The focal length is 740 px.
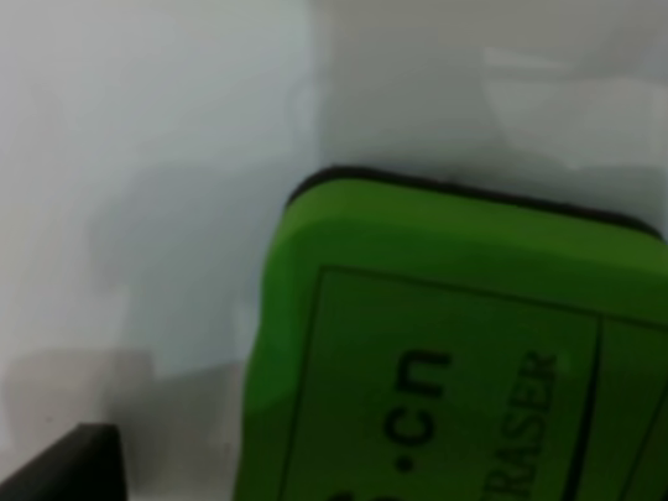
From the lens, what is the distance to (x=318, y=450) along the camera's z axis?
98 mm

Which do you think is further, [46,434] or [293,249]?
[46,434]

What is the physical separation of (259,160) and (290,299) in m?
0.027

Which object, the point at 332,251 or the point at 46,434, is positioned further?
the point at 46,434

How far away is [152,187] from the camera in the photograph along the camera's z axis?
0.112m

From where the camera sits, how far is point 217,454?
0.133m

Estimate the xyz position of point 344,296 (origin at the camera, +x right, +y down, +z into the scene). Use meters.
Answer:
(0.001, 0.006, 0.090)

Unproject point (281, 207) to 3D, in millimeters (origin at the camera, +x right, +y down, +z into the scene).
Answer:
(-8, -6, 111)

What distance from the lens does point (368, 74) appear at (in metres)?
0.102

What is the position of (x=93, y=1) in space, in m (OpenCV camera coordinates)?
(-0.032, -0.033, 0.102)

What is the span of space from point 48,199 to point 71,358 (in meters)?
0.028

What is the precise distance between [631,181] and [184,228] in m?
0.066

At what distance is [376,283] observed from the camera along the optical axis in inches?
3.50

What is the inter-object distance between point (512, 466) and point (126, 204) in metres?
0.067

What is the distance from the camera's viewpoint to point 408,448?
9.7cm

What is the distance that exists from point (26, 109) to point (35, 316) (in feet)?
0.112

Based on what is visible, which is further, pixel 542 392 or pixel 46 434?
pixel 46 434

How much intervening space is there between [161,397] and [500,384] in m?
0.062

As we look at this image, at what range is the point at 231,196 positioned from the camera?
111 millimetres

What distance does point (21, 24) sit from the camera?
0.104 meters

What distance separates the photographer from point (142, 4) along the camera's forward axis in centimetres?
10.1
